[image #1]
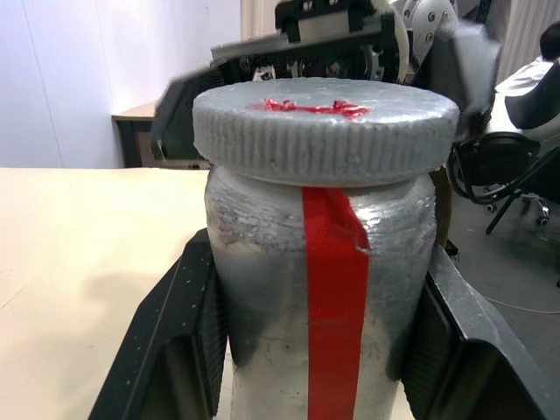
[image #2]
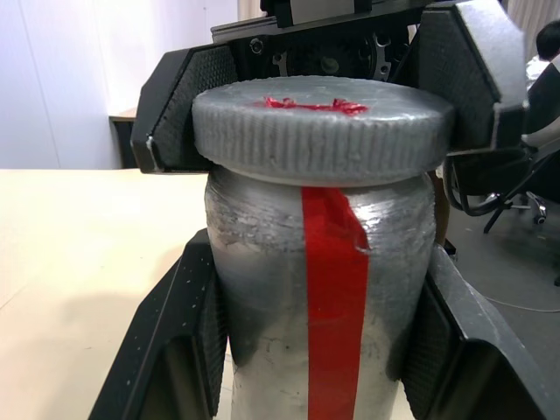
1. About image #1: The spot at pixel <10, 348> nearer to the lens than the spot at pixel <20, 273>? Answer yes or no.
yes
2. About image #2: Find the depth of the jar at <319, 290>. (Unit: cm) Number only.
5.8
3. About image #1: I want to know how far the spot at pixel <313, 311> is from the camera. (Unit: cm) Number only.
6.0
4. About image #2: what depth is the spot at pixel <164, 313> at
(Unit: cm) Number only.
6.2
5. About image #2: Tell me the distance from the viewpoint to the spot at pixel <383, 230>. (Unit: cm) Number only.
5.7
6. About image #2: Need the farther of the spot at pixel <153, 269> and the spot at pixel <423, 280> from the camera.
spot at pixel <153, 269>
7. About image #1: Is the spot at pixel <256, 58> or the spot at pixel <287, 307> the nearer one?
spot at pixel <287, 307>
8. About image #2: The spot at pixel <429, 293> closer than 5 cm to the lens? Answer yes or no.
no
